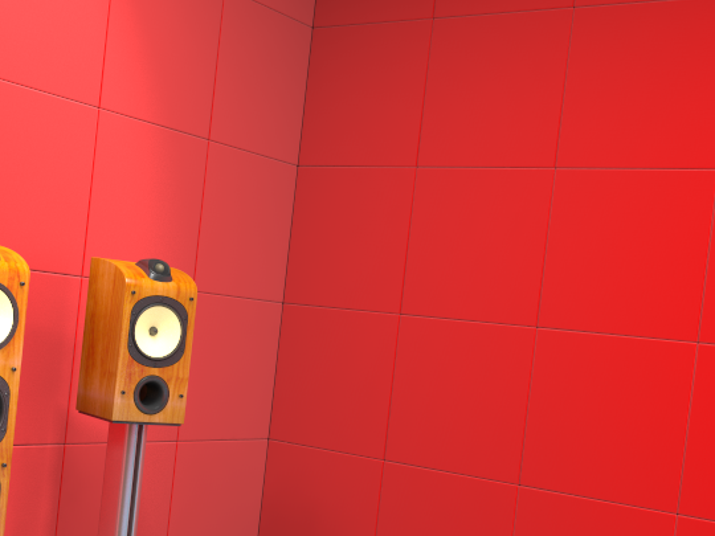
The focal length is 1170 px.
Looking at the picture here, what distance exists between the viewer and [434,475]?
3.86 meters

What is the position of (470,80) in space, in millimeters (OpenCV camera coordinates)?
(368, -612, 3944)

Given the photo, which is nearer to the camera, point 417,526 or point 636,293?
point 636,293

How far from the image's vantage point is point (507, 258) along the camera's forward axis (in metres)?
3.80

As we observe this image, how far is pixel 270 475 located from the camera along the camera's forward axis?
4222 mm

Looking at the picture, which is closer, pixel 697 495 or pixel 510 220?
pixel 697 495

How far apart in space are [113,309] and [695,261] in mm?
1685

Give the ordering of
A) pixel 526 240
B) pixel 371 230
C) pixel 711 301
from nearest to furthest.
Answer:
pixel 711 301 < pixel 526 240 < pixel 371 230

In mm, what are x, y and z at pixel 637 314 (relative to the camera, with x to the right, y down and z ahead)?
(829, 141, 3548)

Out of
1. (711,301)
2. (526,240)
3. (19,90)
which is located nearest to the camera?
(19,90)

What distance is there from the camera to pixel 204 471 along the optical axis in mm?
3952

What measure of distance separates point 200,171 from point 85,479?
1071 mm

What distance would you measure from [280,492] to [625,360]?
53.6 inches

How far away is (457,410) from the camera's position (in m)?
3.84

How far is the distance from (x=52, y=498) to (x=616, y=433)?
169 centimetres

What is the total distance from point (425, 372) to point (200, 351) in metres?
0.76

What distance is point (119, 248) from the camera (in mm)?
3563

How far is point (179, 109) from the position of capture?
3754 mm

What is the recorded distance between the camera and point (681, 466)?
343 cm

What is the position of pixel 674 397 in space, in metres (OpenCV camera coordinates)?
(0.92, 0.38, 3.46)

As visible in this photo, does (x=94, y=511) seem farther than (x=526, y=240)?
No

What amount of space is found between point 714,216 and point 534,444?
2.84 feet

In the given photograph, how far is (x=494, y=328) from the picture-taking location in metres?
3.80
